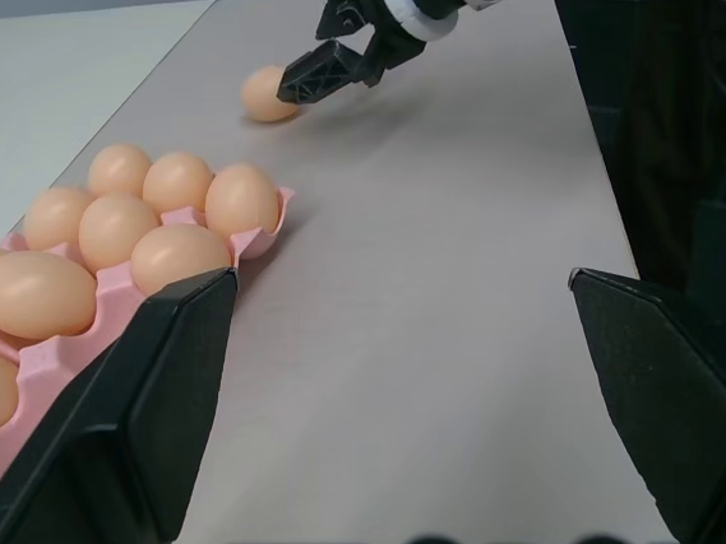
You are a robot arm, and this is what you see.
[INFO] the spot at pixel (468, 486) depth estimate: 7.2 in
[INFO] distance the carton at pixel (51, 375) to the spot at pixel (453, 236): 7.9 in
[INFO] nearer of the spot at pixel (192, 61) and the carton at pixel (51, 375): The carton at pixel (51, 375)
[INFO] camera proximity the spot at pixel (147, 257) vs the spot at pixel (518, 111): The spot at pixel (147, 257)
